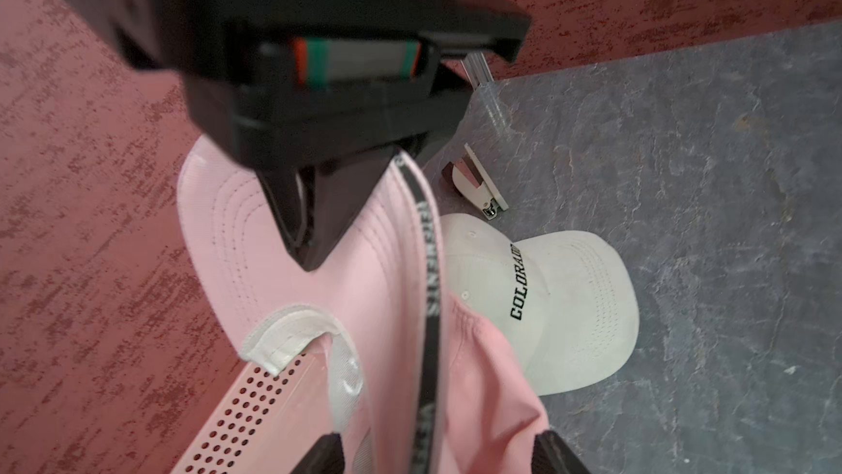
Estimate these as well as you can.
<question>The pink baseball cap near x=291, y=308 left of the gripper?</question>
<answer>Yes.</answer>
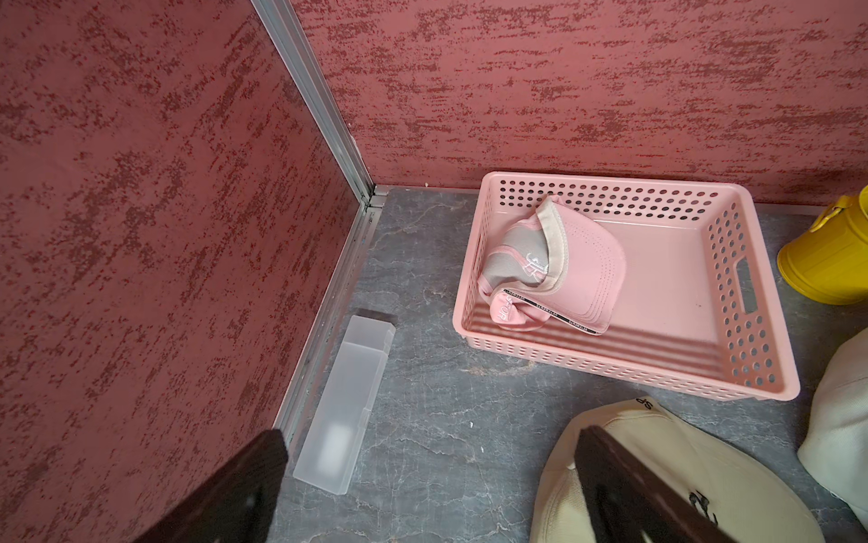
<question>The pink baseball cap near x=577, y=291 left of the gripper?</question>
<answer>No.</answer>
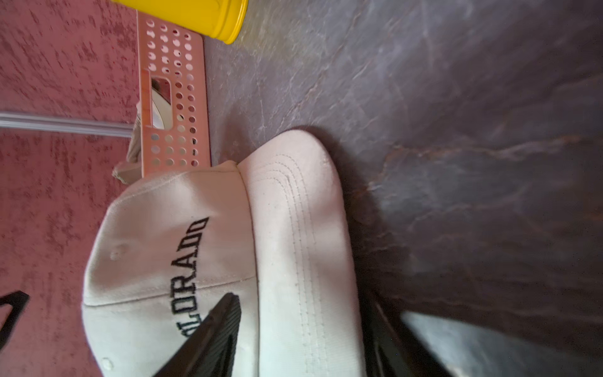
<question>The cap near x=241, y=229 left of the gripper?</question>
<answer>Yes.</answer>
